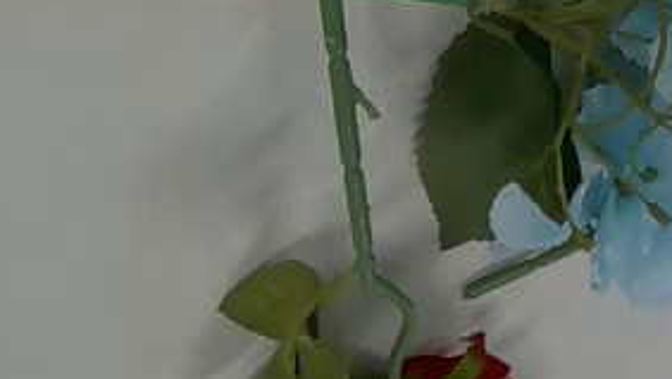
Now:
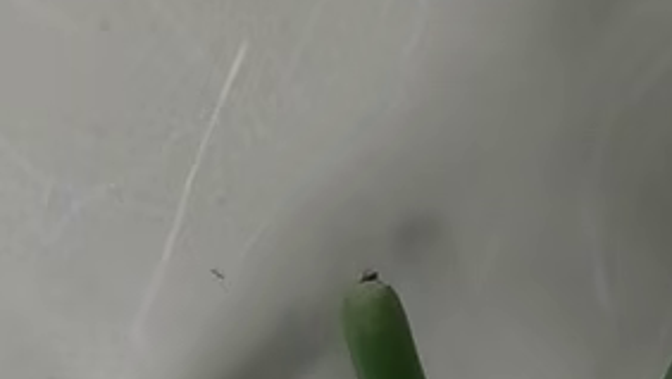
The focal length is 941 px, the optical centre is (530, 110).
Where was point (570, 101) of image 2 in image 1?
out of view
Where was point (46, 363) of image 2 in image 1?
out of view
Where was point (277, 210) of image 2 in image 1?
out of view
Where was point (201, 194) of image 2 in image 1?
out of view
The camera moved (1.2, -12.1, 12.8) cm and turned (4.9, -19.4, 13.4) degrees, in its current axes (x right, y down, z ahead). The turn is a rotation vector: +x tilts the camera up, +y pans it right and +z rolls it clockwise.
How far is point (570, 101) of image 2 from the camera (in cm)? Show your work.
In image 1: out of view, so can't triangulate
Estimated depth ≈ 9.8 cm
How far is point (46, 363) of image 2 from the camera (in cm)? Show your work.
In image 1: out of view, so can't triangulate
Estimated depth ≈ 10.1 cm
